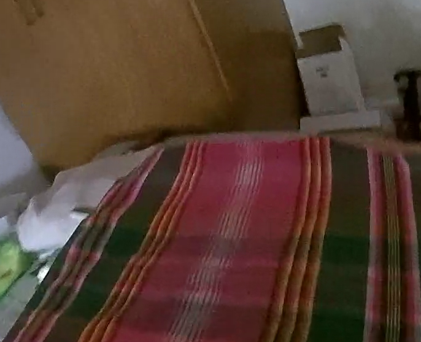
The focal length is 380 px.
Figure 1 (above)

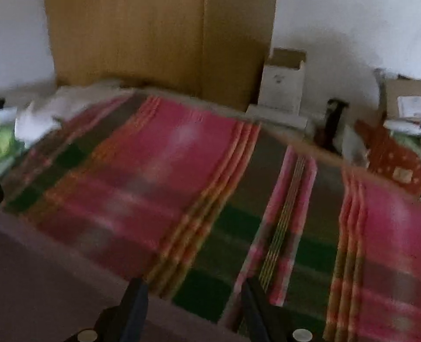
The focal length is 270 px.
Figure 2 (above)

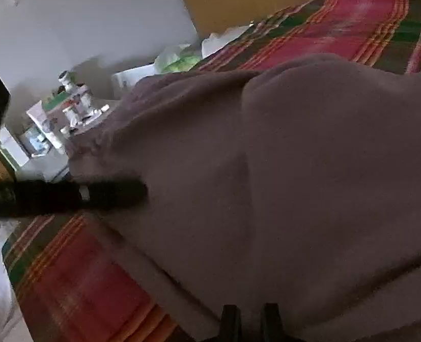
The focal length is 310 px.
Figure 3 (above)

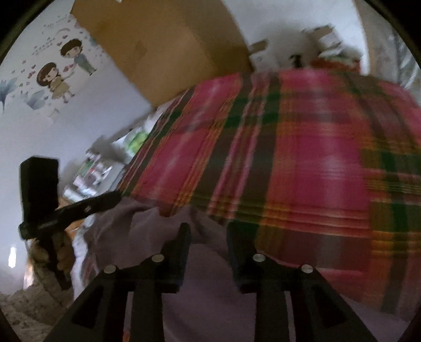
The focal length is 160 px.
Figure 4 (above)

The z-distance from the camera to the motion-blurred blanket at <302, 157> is 18 centimetres.
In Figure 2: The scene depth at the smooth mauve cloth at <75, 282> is 16 centimetres.
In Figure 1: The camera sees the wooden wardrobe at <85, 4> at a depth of 79 centimetres.
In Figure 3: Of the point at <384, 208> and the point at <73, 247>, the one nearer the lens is the point at <384, 208>.
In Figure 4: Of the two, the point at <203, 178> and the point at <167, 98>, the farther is the point at <167, 98>.
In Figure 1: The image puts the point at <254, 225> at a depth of 33 centimetres.
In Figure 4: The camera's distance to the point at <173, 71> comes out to 84 centimetres.
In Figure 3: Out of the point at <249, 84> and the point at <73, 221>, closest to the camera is the point at <249, 84>.
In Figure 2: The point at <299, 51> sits 104 centimetres from the camera.
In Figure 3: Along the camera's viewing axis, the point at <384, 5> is 44 centimetres out.
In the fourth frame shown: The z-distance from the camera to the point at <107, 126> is 105 centimetres.
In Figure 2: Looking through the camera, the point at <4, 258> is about 16 centimetres away.
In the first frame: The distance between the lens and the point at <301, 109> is 122 centimetres.
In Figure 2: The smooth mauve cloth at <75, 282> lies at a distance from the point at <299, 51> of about 118 centimetres.
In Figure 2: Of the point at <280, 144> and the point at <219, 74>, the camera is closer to the point at <280, 144>.
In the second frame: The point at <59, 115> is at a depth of 50 centimetres.
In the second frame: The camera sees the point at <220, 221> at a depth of 24 centimetres.
